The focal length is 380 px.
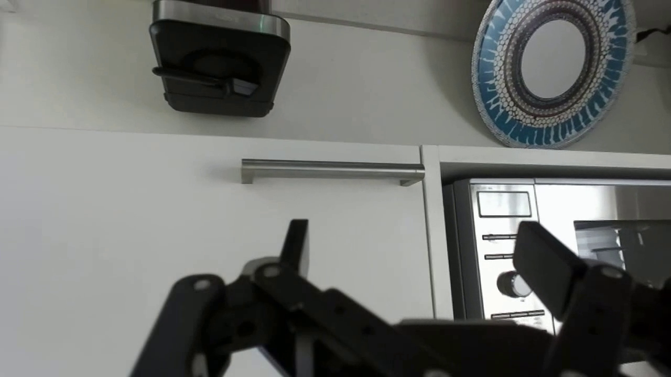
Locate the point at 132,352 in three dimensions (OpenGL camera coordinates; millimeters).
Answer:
(-171, -135, -318)

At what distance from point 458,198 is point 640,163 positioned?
0.818 feet

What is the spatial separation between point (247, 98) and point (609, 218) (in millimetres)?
524

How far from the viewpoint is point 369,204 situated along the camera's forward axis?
401 mm

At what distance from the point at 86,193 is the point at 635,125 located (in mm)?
1229

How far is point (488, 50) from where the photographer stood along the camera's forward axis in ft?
2.681

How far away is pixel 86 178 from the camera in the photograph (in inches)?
13.25

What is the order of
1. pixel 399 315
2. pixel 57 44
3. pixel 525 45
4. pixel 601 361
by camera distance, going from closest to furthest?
1. pixel 601 361
2. pixel 399 315
3. pixel 57 44
4. pixel 525 45

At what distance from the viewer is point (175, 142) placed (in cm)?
36.2

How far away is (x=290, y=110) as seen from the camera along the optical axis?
767mm

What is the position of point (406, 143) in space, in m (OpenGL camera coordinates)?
(0.146, 0.100, -0.826)

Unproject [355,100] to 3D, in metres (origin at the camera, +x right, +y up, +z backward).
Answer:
(0.035, 0.190, -0.811)

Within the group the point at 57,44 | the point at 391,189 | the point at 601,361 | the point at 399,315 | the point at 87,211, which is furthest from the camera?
the point at 57,44

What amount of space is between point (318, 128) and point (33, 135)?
1.658ft

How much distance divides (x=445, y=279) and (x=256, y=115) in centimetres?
45.3

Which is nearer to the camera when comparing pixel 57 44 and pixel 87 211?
pixel 87 211

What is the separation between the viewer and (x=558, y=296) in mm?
130

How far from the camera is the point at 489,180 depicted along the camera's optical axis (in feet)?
1.437

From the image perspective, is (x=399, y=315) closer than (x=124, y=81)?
Yes

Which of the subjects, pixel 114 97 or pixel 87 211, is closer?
pixel 87 211

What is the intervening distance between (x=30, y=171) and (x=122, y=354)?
173 mm

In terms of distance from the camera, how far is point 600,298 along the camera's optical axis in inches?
3.77

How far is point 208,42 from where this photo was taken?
0.481 meters
